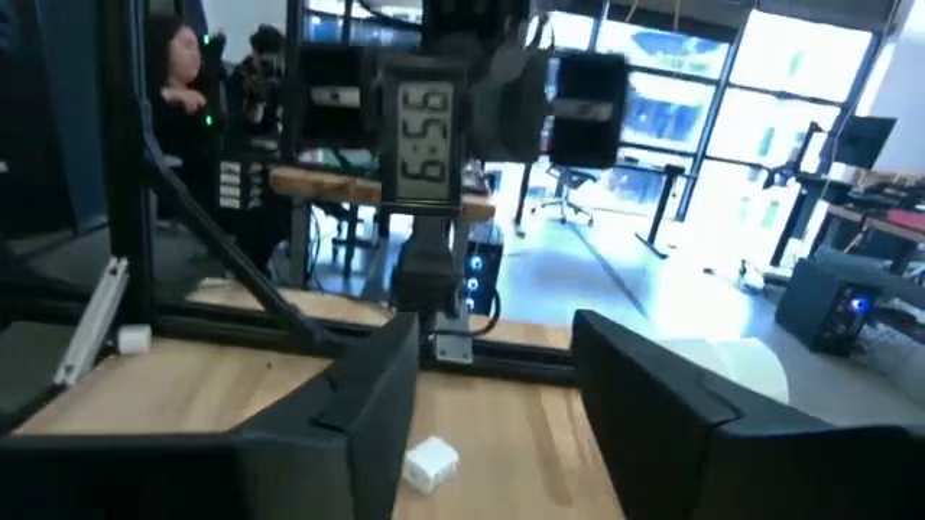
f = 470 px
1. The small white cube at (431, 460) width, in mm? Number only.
52
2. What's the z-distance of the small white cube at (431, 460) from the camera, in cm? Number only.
45.3
